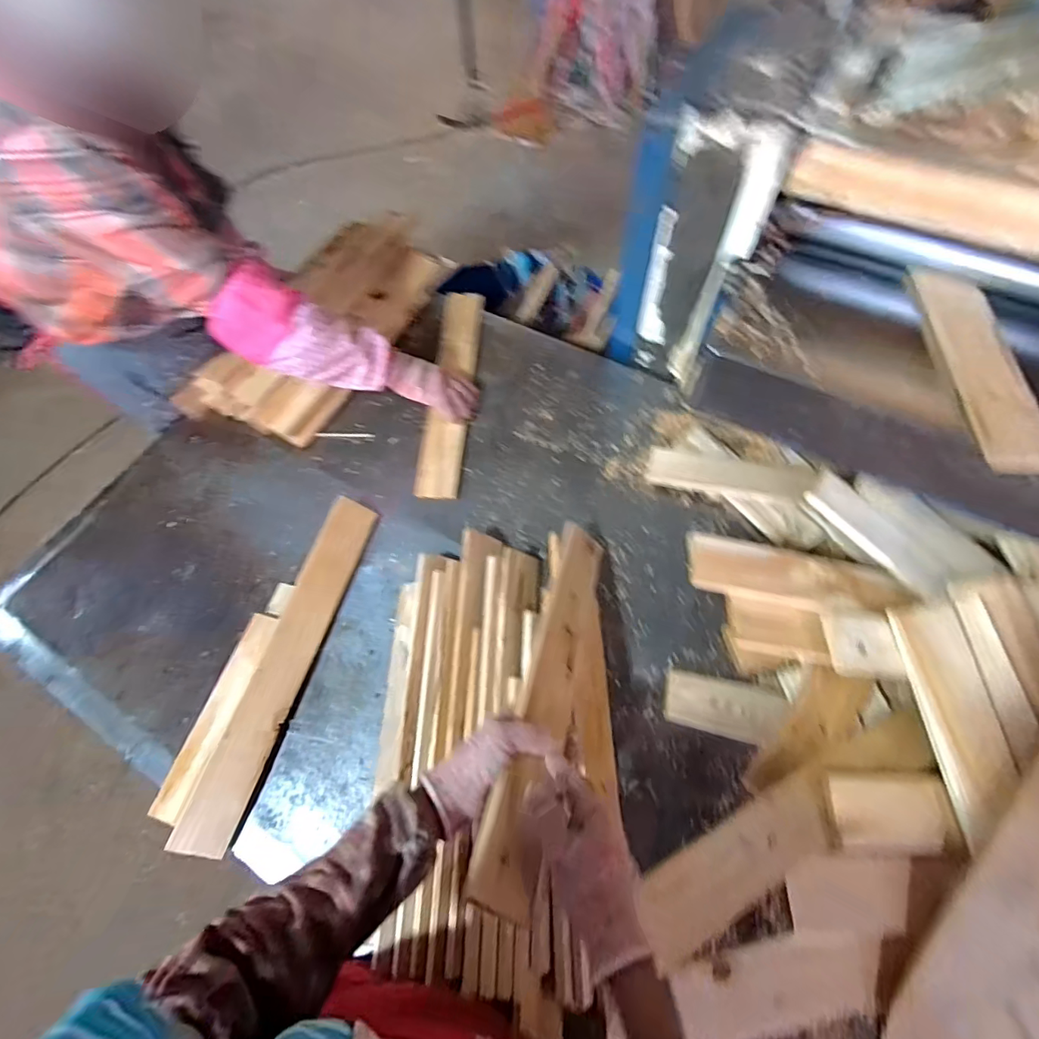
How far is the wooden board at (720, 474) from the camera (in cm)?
83.7
